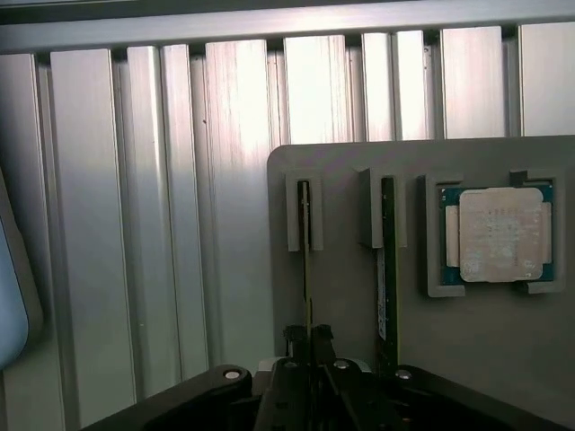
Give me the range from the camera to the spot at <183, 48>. 180 millimeters
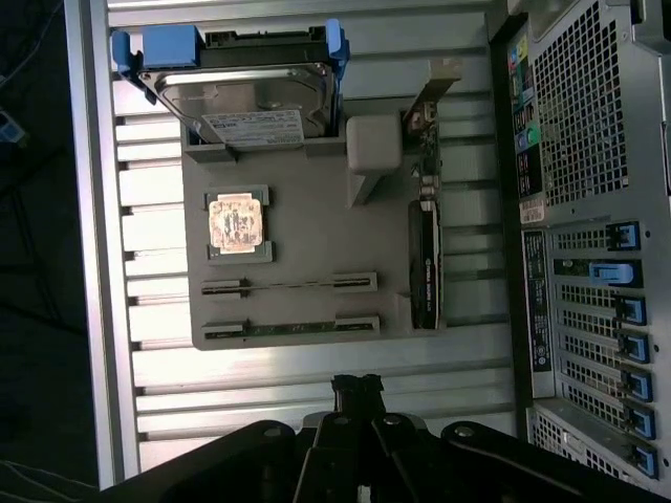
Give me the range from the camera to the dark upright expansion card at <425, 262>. 283 millimeters
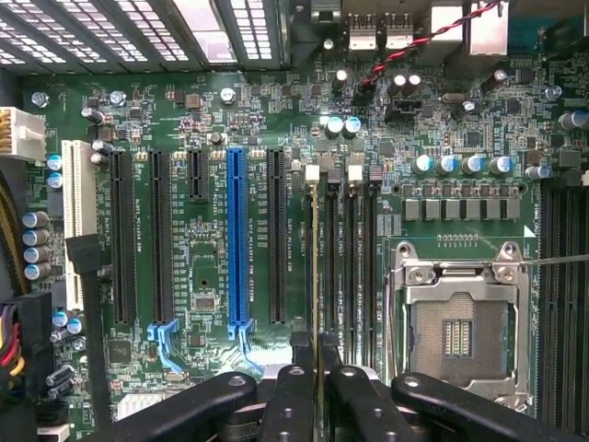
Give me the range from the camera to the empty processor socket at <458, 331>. 192 millimeters
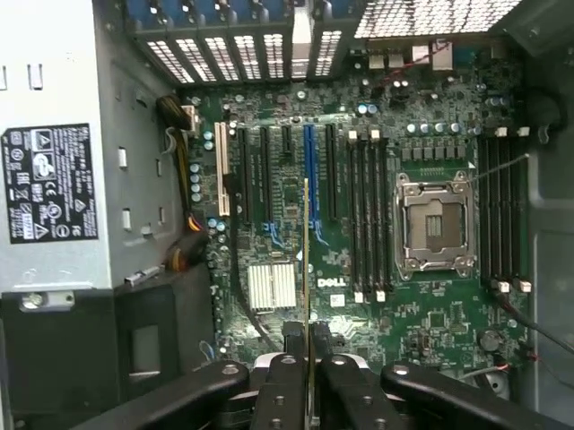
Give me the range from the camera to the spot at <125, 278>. 214 millimeters
